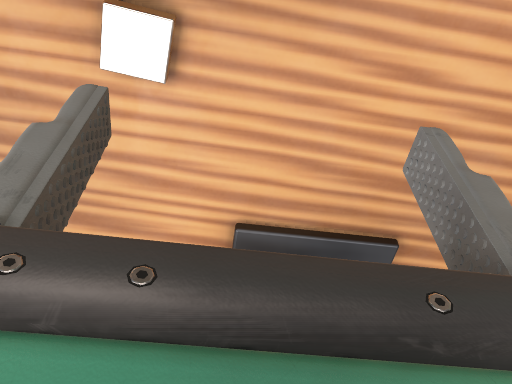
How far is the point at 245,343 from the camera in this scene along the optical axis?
6.5 centimetres

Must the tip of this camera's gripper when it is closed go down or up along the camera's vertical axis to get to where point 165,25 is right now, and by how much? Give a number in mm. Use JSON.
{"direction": "up", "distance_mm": 118}

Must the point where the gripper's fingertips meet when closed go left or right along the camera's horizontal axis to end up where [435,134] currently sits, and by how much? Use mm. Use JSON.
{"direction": "right", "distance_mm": 60}

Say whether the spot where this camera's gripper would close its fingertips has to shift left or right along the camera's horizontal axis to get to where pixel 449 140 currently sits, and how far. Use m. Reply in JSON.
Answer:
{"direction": "right", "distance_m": 0.064}

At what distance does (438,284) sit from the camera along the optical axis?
8.0 centimetres

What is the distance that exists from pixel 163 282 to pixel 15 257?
24mm

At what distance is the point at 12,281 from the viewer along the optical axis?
68 millimetres

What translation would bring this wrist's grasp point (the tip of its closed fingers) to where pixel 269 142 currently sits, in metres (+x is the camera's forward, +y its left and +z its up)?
(0.299, -0.011, 0.029)

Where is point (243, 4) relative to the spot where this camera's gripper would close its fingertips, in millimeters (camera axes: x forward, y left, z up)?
(217, 14, 138)

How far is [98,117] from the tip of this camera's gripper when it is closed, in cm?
5.8

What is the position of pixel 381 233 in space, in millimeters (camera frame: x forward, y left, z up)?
(540, -153, -50)

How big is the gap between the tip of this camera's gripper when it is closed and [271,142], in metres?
0.30

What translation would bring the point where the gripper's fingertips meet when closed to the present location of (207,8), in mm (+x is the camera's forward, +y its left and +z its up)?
(218, 45, 135)

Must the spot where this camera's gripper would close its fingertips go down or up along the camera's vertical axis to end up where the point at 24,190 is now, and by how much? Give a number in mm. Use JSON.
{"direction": "down", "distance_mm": 22}

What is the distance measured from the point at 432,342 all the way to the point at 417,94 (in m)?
0.40

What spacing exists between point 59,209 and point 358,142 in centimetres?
38.4

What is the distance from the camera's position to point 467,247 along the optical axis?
0.12m

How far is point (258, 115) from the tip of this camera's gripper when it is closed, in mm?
285

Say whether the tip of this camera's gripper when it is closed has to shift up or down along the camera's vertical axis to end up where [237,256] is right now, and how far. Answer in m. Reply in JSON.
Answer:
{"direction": "down", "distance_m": 0.034}

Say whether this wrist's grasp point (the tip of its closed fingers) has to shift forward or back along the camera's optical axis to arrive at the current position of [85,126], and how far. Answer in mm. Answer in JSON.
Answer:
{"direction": "back", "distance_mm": 31}
